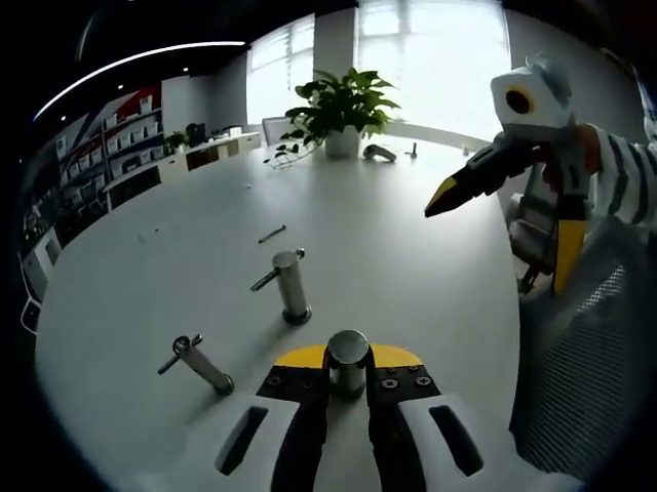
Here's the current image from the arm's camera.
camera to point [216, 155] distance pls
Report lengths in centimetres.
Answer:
285.7 cm from the camera.
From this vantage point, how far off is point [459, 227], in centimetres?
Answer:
Its depth is about 33.7 cm.
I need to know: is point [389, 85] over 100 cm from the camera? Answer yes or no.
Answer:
no
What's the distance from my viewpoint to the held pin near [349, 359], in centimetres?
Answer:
About 9.6 cm.
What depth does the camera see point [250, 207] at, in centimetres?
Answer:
It's 38.7 cm away.
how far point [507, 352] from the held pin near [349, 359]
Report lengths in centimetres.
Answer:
16.6 cm or so.
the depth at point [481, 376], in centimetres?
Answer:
I'd estimate 13.2 cm.
